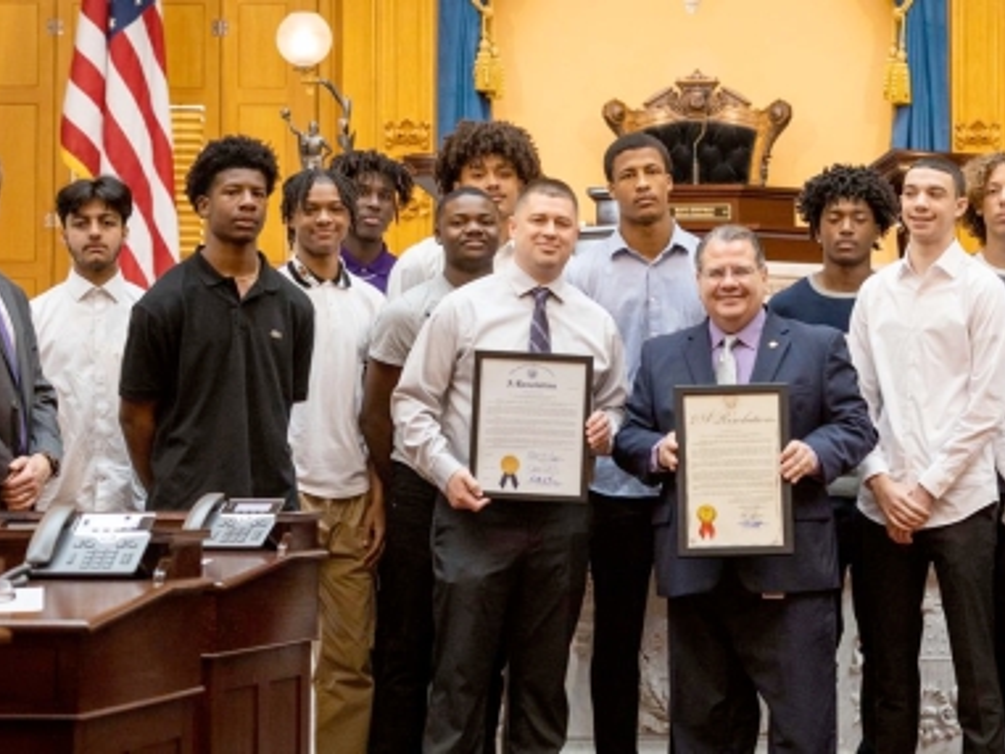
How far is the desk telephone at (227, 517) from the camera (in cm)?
517.6
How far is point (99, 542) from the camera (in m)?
4.480
